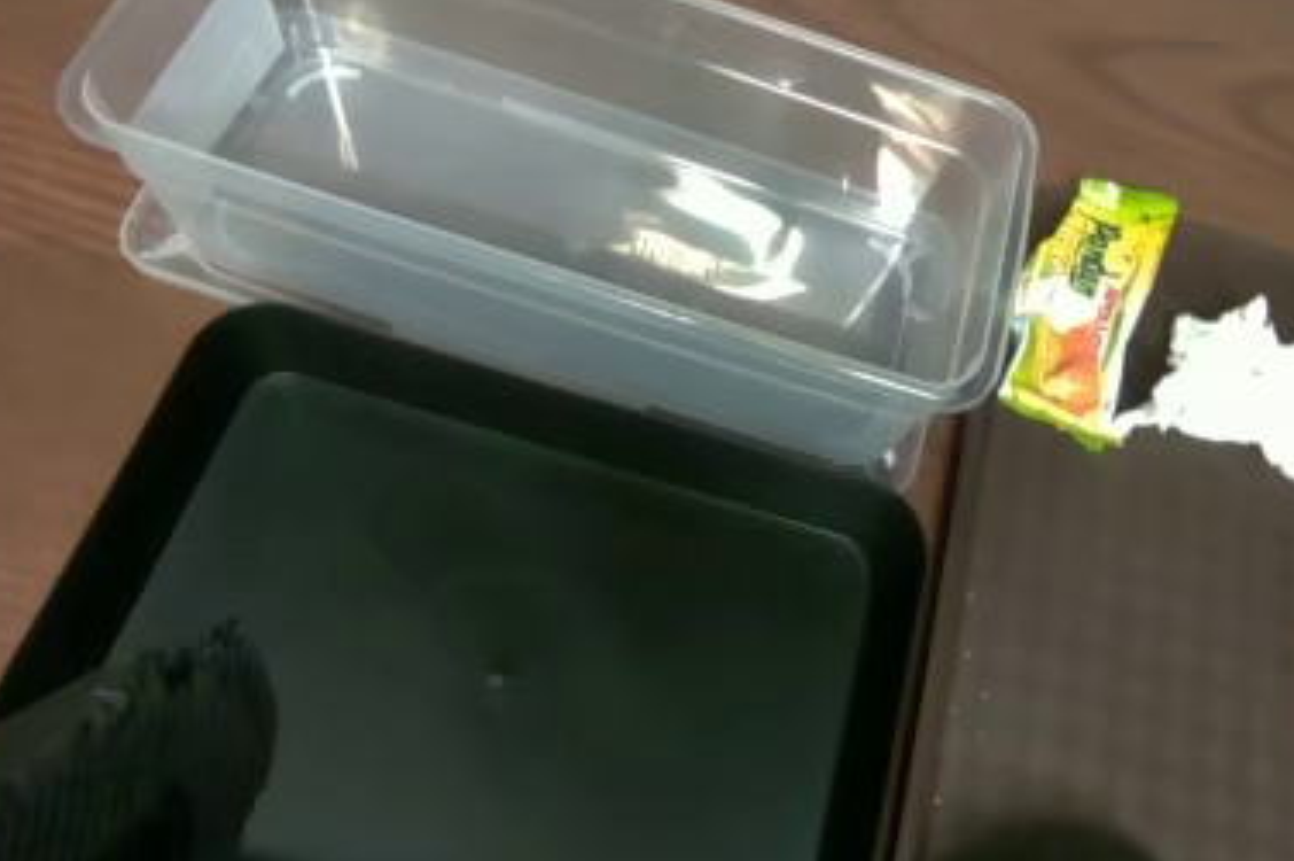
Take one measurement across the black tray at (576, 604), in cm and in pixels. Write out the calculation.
True size ≈ 27.5 cm
Opposite edges: (86, 537), (887, 778)
Size in the image = √((887 - 86)² + (778 - 537)²) = 836 px
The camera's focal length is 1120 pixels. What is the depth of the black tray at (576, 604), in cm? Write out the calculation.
Distance = focal length × true size / size in the image = 1120 × 27.5 / 836 = 36.8 cm
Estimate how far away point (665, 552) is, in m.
0.420
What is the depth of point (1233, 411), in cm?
48.4
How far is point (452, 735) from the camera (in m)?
0.375
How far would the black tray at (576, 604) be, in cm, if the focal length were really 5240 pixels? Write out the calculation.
Distance = focal length × true size / size in the image = 5240 × 27.5 / 836 = 172.4 cm
